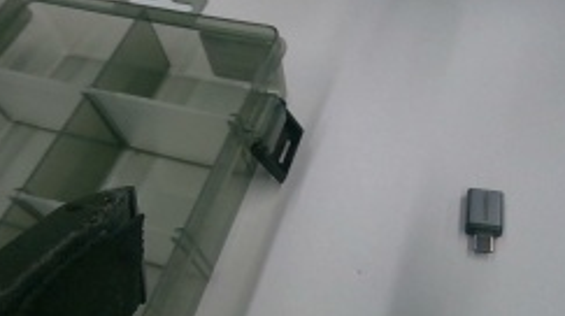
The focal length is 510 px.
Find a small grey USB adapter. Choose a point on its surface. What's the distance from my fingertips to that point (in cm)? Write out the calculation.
Where the fingertips would meet: pixel (387, 205), depth ≈ 11.4 cm
Small grey USB adapter: pixel (487, 200), depth ≈ 20.5 cm
Forward = object depth − fingertip depth = 20.5 − 11.4 = 9.1 cm
Right of the fingertips ≈ 4.8 cm
Down from the fingertips ≈ 0.4 cm
Straight-line distance = √(forward² + right² + down²) = √(9.1² + 4.8² + 0.4²) = 10.3 cm
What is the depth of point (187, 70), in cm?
25.0
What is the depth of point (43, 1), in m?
0.234
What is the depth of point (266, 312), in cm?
19.4
